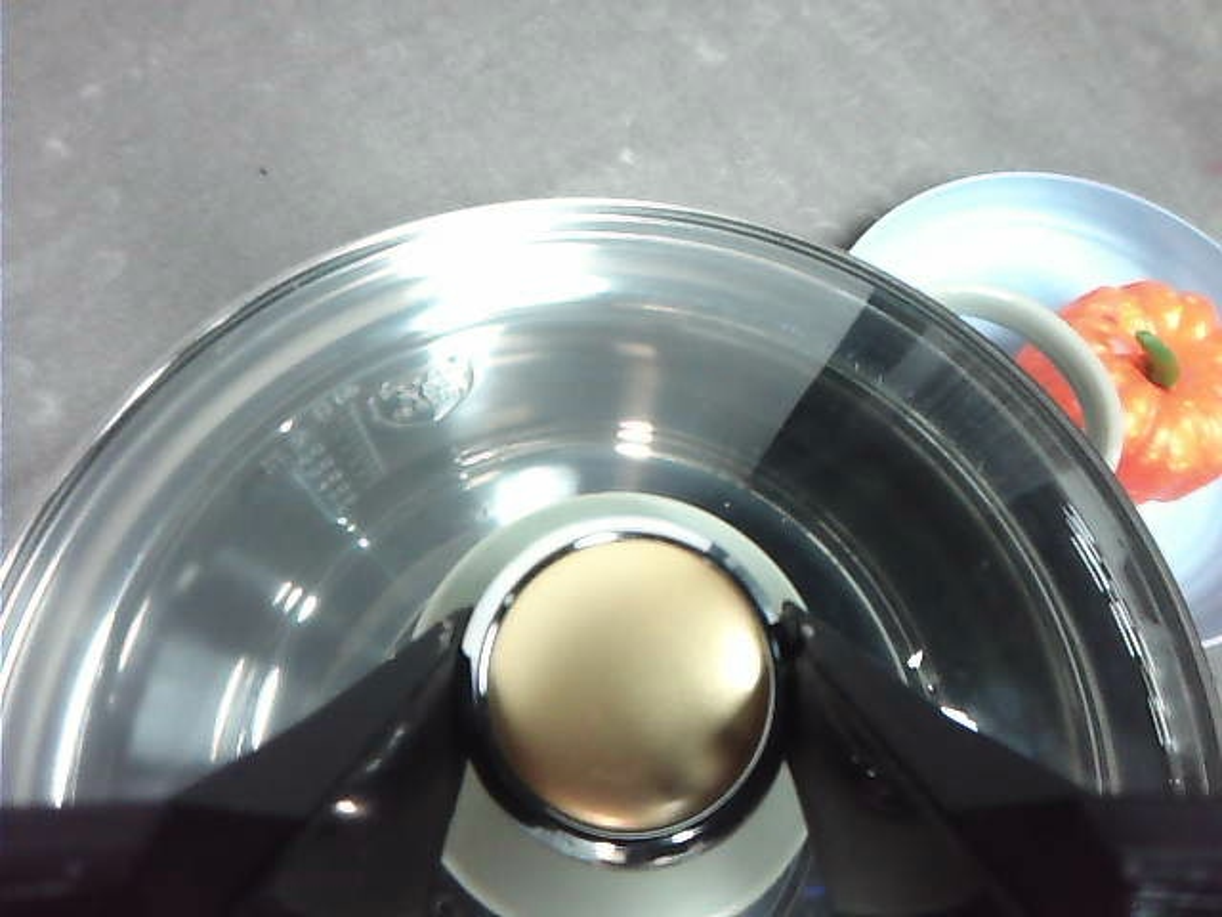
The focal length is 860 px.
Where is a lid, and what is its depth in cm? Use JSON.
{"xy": [482, 367], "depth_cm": 21.4}
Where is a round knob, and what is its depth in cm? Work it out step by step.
Pixel: (631, 667)
Opposite edges: (630, 537), (630, 833)
Span in pixels = 833 - 537 = 296 px
Physical span ≈ 3.5 cm
Distance = focal length × physical span / span in pixels = 860 × 3.5 / 296 = 10.2 cm
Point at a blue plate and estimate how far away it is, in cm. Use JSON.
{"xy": [1045, 237], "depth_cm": 37.3}
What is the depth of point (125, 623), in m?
0.182
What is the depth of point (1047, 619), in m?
0.195
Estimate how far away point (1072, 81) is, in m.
0.419
